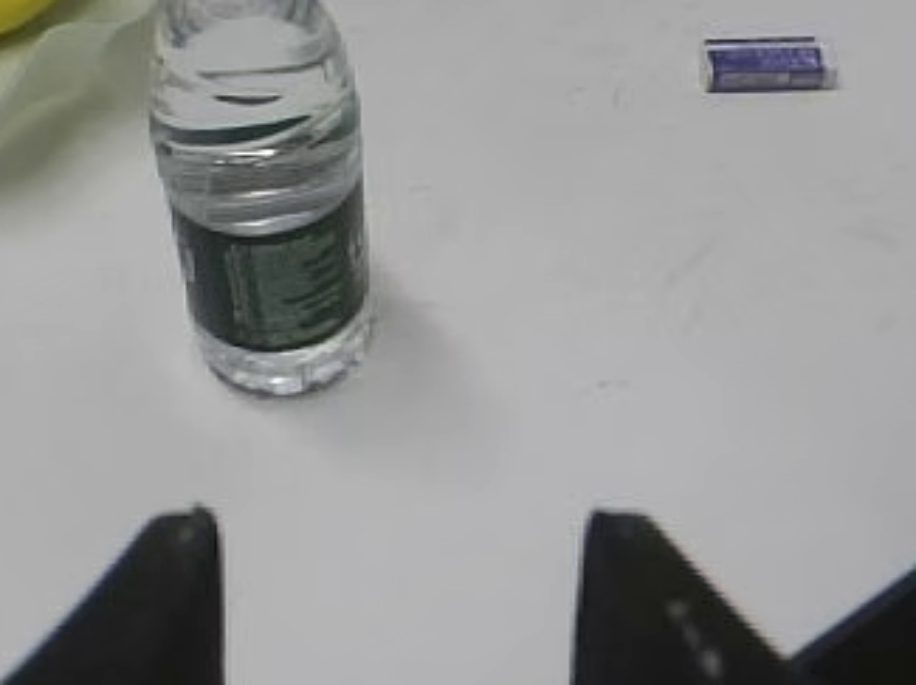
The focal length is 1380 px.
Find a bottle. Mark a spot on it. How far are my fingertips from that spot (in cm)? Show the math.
Where the fingertips would meet: pixel (396, 646), depth ≈ 12.0 cm
Bottle: pixel (255, 94), depth ≈ 35.3 cm
Ahead = object depth − fingertip depth = 35.3 − 12.0 = 23.3 cm
Right of the fingertips ≈ -3.1 cm
Down from the fingertips ≈ -7.2 cm
Total distance = √(ahead² + right² + down²) = √(23.3² + (-3.1)² + (-7.2)²) = 24.6 cm
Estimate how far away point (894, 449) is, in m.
0.413
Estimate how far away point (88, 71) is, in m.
0.540
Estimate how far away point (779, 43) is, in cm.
52.6
